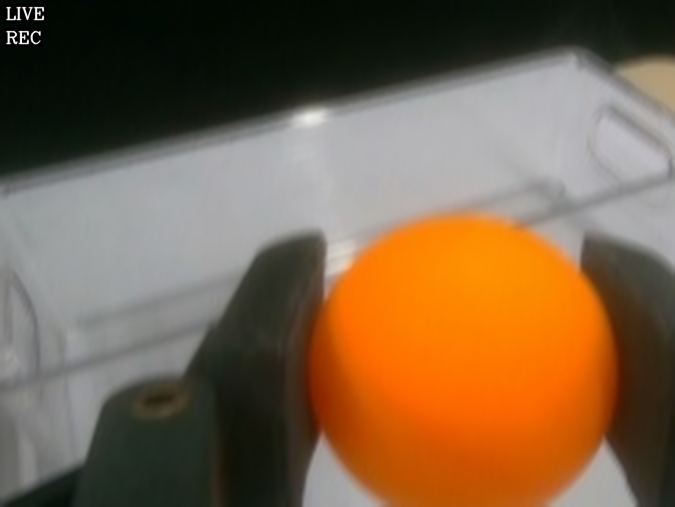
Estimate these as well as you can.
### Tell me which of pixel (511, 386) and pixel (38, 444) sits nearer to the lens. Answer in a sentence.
Of pixel (511, 386) and pixel (38, 444), the lower depth value goes to pixel (511, 386).

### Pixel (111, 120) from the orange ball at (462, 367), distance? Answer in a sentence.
The Euclidean distance from pixel (111, 120) to the orange ball at (462, 367) measures 105.6 cm.

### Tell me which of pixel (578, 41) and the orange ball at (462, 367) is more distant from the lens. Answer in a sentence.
Between pixel (578, 41) and the orange ball at (462, 367), the object deeper in the scene is pixel (578, 41).

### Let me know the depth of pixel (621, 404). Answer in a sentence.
The range from the camera to pixel (621, 404) is 7.8 cm.

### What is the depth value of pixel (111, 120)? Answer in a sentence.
The image puts pixel (111, 120) at a depth of 103.9 cm.

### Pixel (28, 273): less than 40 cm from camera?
Yes

